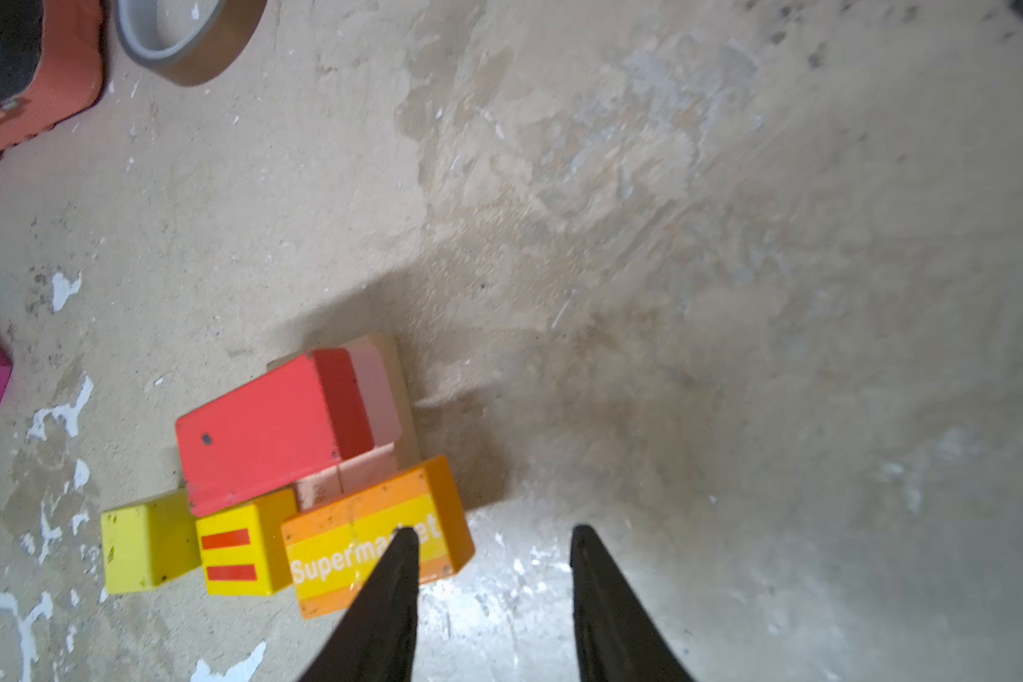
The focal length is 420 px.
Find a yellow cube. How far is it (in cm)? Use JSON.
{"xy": [146, 531], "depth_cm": 15.5}
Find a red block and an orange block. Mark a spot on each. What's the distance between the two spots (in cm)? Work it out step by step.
Red block: at (286, 427), depth ≈ 11.3 cm
Orange block: at (339, 536), depth ≈ 12.3 cm
Difference in the image plane ≈ 3.5 cm
Depth difference = 12.3 − 11.3 = 1.0 cm
Total distance = √(difference in the image plane² + depth difference²) = √(3.5² + 1.0²) = 3.6 cm
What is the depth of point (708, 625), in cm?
11.3
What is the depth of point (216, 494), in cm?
12.2
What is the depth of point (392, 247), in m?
0.16
